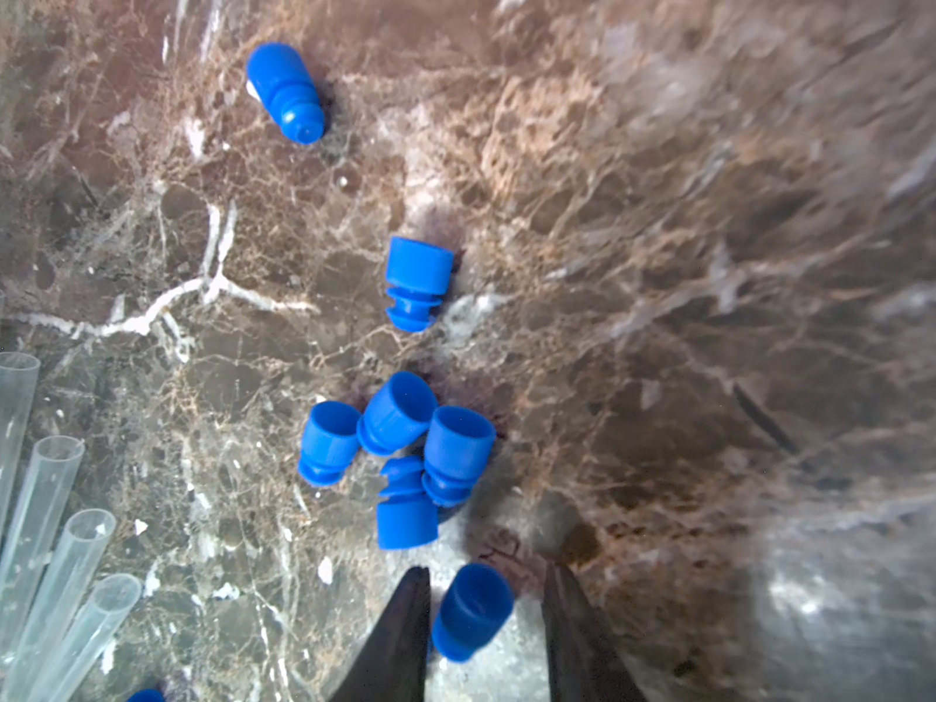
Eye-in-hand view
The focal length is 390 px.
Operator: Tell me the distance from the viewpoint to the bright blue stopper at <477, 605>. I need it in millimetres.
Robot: Around 91 mm
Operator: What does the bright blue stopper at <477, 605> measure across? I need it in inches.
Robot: Around 0.6 in
